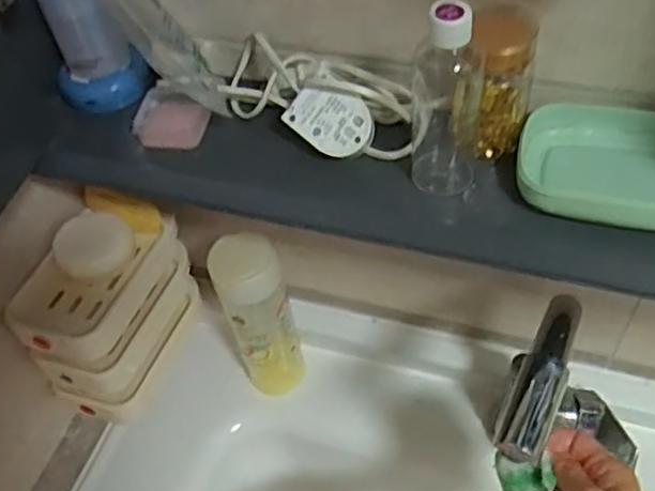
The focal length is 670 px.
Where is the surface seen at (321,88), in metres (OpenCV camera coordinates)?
(-0.004, -0.101, 0.436)

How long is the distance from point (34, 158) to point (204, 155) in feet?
0.376

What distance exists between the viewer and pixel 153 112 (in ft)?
1.569

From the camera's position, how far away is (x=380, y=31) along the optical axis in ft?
1.487

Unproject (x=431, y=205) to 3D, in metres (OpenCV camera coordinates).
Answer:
(0.069, -0.026, 0.443)

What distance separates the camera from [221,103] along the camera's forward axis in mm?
459

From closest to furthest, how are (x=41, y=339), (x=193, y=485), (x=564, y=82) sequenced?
(x=564, y=82), (x=41, y=339), (x=193, y=485)

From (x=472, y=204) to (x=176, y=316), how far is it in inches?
12.61

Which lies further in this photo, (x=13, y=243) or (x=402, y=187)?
(x=13, y=243)

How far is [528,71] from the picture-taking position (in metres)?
0.408

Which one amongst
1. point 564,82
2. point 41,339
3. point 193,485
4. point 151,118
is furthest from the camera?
point 193,485

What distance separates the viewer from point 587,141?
0.430 metres

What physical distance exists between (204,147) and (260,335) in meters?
0.210

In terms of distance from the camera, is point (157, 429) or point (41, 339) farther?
point (157, 429)

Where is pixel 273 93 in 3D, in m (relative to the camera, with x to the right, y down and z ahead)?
(-0.038, -0.106, 0.472)

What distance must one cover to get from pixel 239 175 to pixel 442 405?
0.350 metres

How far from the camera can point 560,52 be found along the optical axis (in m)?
0.411

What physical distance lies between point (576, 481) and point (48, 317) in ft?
1.325

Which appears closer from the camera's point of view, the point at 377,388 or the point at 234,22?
the point at 234,22

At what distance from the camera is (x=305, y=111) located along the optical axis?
1.437 ft

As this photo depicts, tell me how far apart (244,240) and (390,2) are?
23.3 cm

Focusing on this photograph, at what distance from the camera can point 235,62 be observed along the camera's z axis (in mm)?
504

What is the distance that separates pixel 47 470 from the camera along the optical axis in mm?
613
